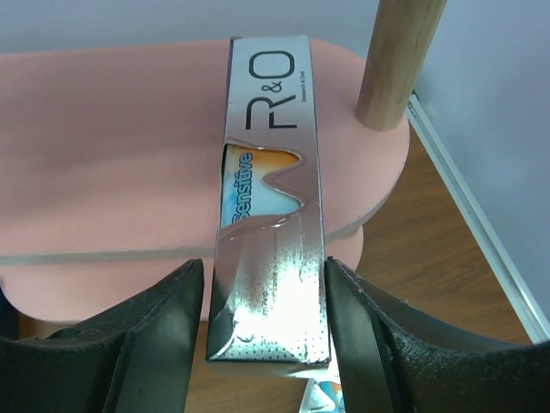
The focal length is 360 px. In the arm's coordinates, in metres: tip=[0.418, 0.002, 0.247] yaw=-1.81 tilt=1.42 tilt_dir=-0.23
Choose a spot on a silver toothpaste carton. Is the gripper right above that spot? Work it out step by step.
Silver toothpaste carton: pixel (268, 320)
Spot straight below the gripper: (263, 266)
Error right in the picture ≈ 0.003 m
Error up in the picture ≈ -0.023 m
Picture right, in the arm's axes = (cos(yaw), sin(yaw)) = (cos(-1.81), sin(-1.81)) = (-0.237, -0.972)
Picture up, in the arm's axes = (-sin(yaw), cos(yaw)) = (0.972, -0.237)
Move = error right * picture right + error up * picture up = 0.003 * (-0.237, -0.972) + (-0.023) * (0.972, -0.237) = (-0.023, 0.003) m
Target = tip + move = (0.418, 0.002) + (-0.023, 0.003) = (0.395, 0.005) m
Length of the move = sqrt((-0.023)^2 + 0.003^2) = 0.023 m
Lined up (within 0.02 m)? 0.023 >= 0.02, so no
